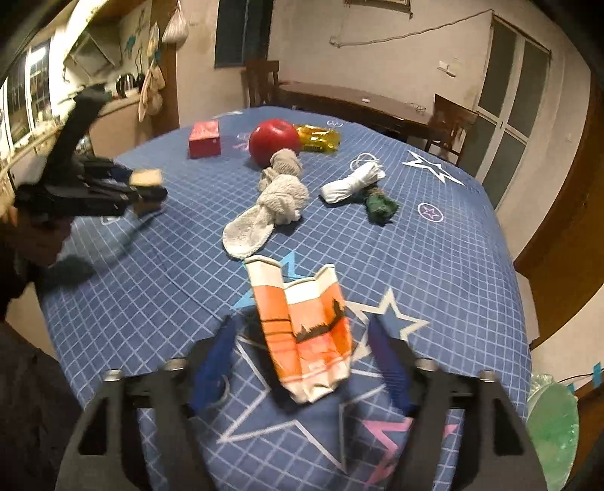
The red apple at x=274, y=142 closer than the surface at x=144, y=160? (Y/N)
Y
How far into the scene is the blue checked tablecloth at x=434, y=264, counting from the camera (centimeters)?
21.6
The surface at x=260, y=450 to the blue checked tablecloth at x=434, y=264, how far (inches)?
8.9
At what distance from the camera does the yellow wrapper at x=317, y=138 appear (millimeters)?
377
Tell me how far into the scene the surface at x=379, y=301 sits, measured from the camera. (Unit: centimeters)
17.9
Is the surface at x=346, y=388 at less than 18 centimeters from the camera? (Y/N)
Y
